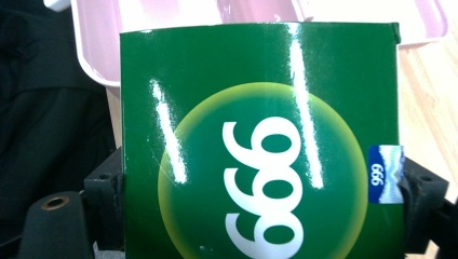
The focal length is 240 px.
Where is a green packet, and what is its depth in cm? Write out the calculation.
Location: (259, 100)
Opposite edges: (123, 140), (398, 140)
Apparent size = 398 - 123 = 275 px
True size ~ 7.7 cm
Depth = focal length * true size / apparent size = 240 * 7.7 / 275 = 6.7 cm
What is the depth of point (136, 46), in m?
0.066
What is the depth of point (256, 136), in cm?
6.4
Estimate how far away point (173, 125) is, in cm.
6.5
